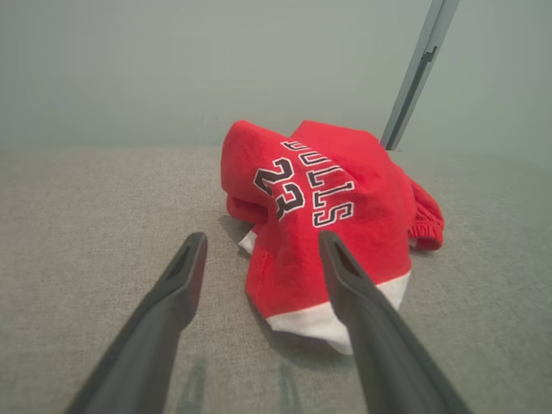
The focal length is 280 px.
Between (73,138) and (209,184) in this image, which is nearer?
(209,184)

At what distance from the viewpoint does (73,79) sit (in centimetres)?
53.7

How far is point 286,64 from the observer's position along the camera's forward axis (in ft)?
2.053

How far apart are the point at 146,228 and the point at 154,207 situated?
0.099 ft

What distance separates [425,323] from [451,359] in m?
0.026

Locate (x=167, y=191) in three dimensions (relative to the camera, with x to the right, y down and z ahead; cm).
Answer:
(-10.6, -1.5, 27.4)

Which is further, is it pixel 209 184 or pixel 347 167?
pixel 209 184

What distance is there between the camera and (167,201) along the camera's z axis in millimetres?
258

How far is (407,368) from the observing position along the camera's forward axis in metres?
0.057

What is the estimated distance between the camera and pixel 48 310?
158 mm

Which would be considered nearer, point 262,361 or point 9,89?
point 262,361

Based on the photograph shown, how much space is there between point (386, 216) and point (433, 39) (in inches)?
28.41

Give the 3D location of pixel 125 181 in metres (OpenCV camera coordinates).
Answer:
(-0.153, -0.025, 0.281)

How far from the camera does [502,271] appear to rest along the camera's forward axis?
24.9 centimetres

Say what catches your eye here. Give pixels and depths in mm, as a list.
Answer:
- garment (325, 219): 155 mm

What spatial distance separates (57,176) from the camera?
0.276 metres

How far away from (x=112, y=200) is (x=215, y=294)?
0.465 feet

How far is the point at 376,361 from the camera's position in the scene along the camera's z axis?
0.062m
